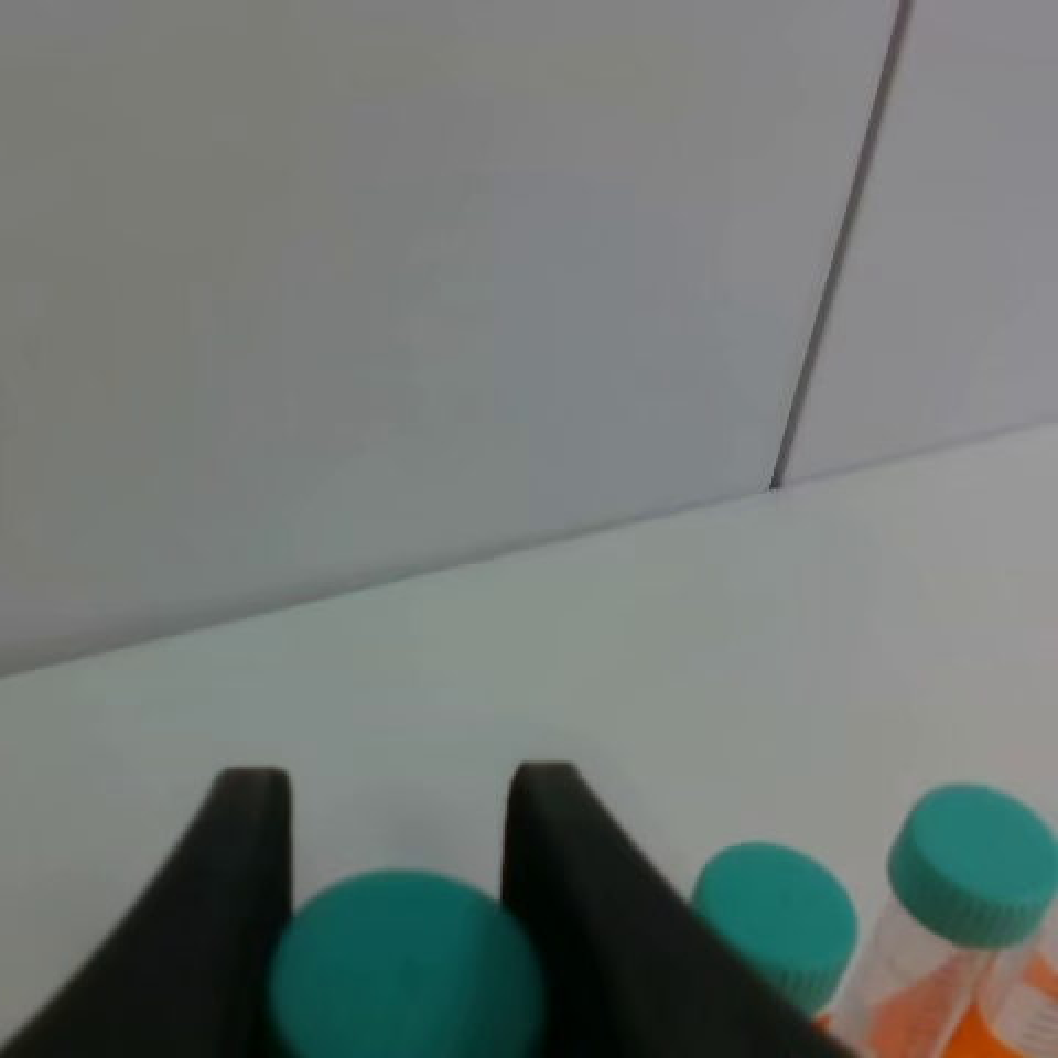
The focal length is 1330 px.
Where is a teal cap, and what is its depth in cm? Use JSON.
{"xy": [400, 964], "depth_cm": 10.4}
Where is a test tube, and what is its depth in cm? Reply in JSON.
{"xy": [973, 865], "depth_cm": 19.1}
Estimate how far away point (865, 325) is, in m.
0.459
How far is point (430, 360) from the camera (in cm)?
39.2
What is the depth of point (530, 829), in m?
0.109
